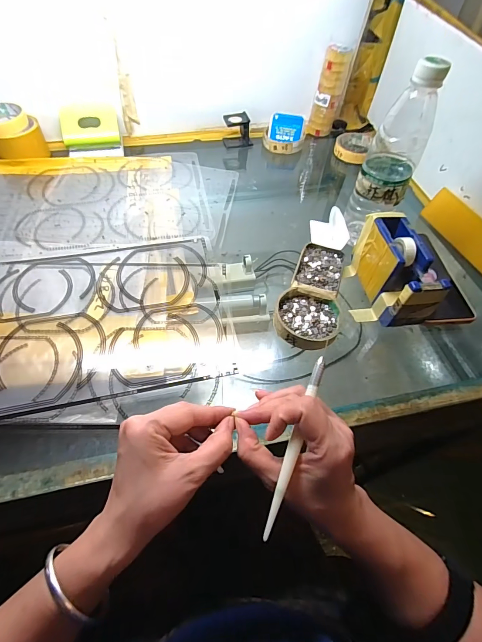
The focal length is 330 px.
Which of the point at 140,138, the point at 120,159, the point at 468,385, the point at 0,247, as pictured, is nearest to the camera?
the point at 468,385

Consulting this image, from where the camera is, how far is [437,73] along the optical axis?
35.3cm

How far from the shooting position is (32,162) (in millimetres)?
588

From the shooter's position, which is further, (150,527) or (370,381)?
(370,381)

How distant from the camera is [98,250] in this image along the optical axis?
0.469m

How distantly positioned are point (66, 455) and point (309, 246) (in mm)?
404

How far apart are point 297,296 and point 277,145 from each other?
38.9 cm

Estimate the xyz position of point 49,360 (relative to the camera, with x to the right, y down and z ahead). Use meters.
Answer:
(-0.212, 0.044, 0.361)

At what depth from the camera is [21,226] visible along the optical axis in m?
0.490

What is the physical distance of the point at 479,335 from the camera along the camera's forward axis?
0.625 meters

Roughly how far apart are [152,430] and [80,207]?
0.434 meters

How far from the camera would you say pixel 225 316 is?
402 mm

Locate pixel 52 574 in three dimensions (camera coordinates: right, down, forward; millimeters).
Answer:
(-129, 173, 222)

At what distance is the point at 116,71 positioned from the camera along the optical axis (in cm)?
58.2

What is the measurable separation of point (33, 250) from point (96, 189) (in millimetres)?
156

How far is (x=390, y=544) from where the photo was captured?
0.882 ft

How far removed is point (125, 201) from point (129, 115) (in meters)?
0.240

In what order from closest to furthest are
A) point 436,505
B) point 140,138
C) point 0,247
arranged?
point 0,247 < point 140,138 < point 436,505

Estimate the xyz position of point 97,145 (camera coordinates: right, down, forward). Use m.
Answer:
(-0.270, -0.328, 0.614)

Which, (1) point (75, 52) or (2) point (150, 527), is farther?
(1) point (75, 52)

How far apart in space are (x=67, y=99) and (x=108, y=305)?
0.462 m

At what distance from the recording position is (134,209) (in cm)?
52.1

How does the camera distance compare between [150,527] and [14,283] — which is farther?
[14,283]
